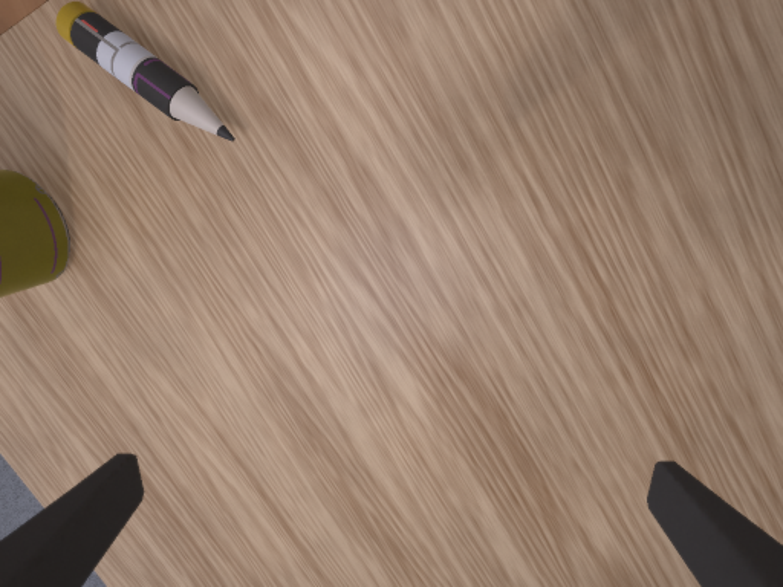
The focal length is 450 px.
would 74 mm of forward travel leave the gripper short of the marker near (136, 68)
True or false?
True.
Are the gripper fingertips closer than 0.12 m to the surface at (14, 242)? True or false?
False.
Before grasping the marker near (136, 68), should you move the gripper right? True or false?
False.
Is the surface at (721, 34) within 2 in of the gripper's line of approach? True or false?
False.
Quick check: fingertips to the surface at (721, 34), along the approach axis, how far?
About 9.4 cm along the axis.
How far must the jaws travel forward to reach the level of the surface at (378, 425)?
Around 12.9 cm forward.
